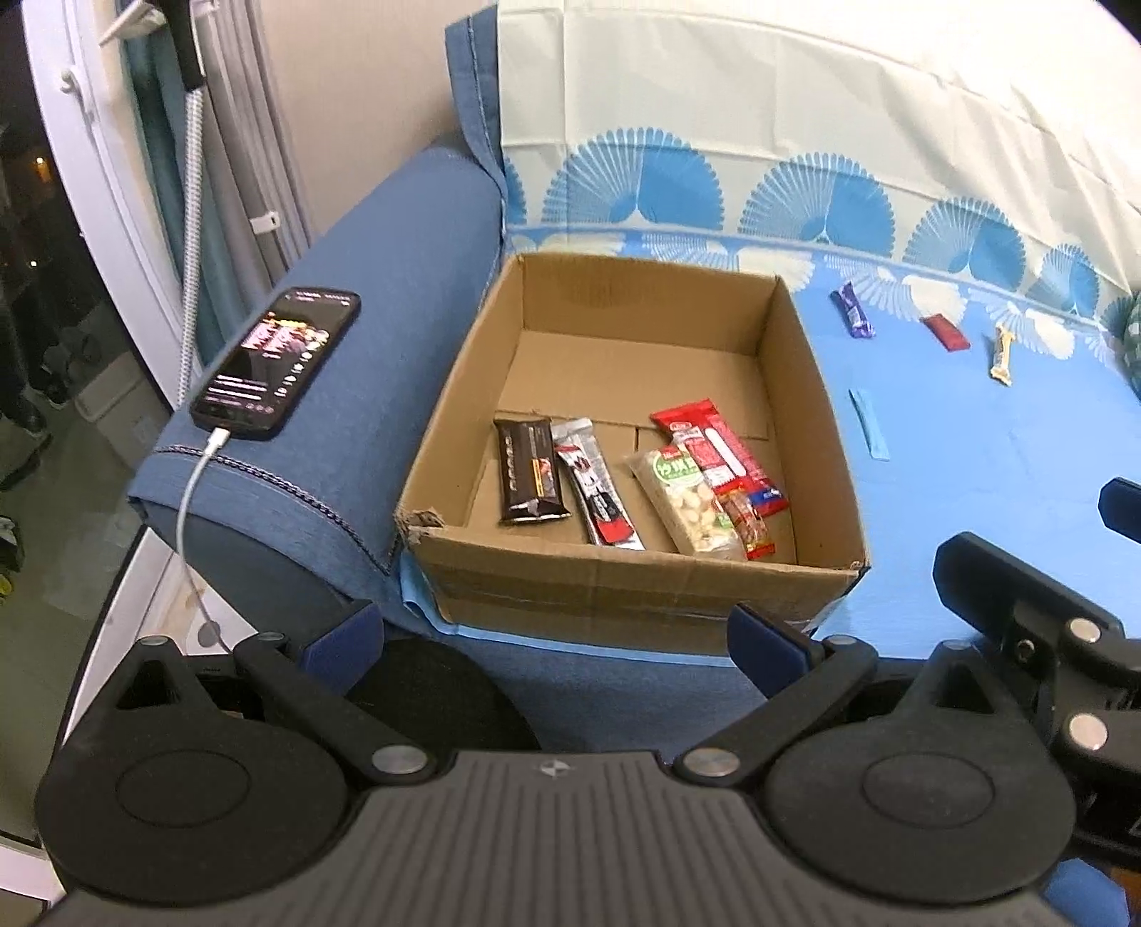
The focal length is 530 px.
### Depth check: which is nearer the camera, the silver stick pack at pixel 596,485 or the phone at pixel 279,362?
the phone

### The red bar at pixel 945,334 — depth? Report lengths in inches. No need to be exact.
24 in

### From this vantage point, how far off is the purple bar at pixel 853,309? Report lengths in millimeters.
608 mm

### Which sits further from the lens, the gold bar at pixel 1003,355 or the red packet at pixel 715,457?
the gold bar

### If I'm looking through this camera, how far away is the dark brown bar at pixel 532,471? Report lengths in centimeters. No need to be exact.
42 cm

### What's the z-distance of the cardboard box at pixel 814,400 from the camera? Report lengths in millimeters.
374 mm

